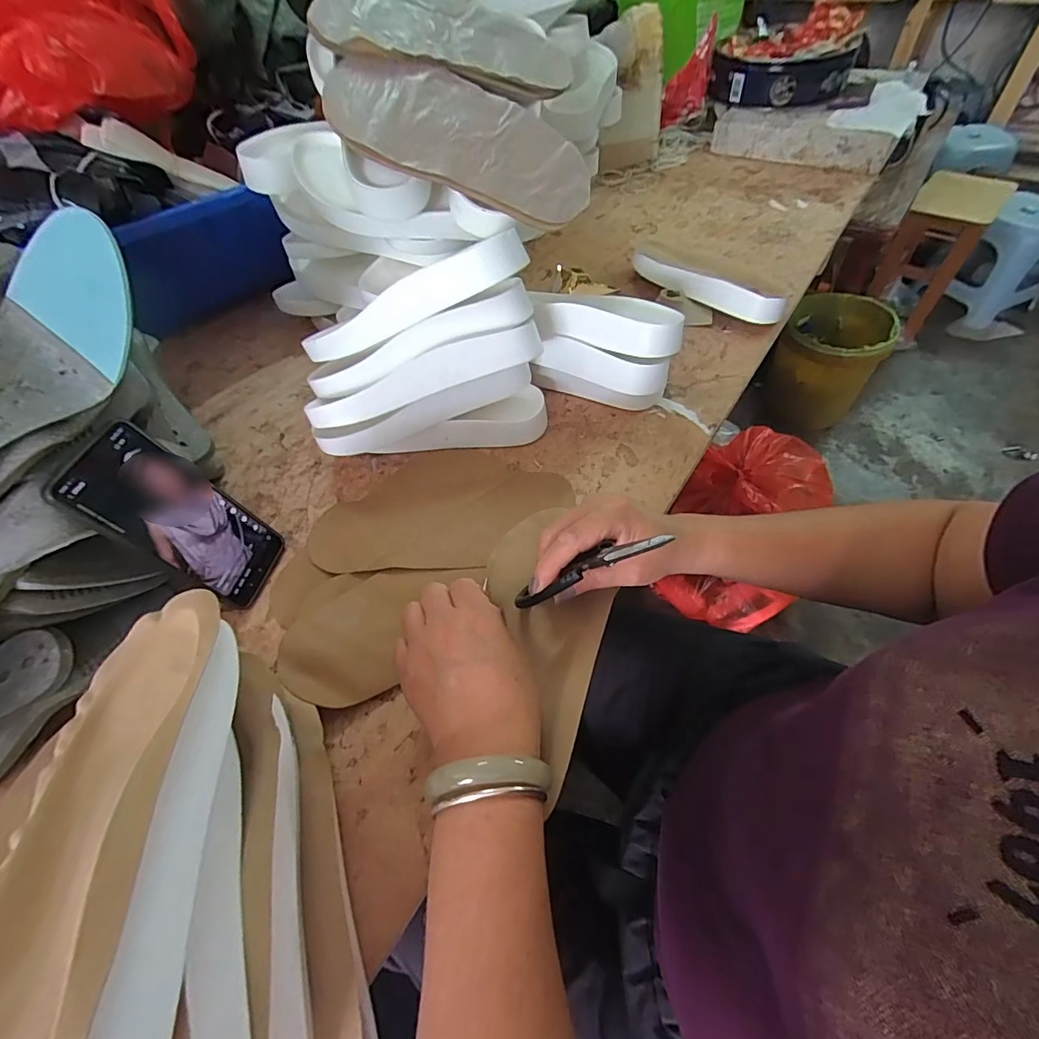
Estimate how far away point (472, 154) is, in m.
0.432
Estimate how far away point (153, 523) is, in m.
0.390
